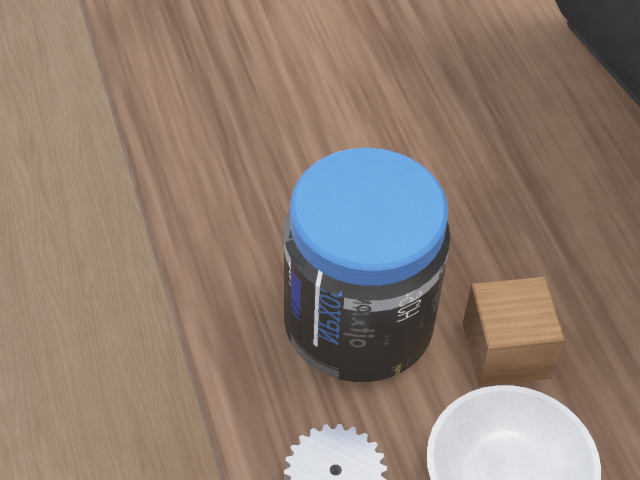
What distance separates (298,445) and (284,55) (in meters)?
0.267

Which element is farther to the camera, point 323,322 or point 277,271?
point 277,271

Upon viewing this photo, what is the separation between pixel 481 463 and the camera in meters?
0.523

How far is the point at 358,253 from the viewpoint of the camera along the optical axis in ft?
1.575

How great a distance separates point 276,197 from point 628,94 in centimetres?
22.0

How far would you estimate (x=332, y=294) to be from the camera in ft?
1.614

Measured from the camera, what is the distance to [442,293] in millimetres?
584

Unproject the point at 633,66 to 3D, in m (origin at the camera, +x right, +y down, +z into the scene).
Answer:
(0.164, -0.091, 0.599)

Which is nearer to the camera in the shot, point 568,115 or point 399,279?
point 399,279

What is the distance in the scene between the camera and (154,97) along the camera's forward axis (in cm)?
66.3

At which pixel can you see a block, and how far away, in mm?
[512, 331], 528 mm

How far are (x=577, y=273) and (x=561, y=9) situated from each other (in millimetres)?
186

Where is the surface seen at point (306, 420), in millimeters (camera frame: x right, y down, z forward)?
(-6, 85, 539)

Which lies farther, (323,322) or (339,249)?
(323,322)

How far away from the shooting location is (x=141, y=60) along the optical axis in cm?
68.2

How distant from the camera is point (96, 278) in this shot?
4.378 ft

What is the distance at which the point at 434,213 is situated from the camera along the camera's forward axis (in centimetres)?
49.4

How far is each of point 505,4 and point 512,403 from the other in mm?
294
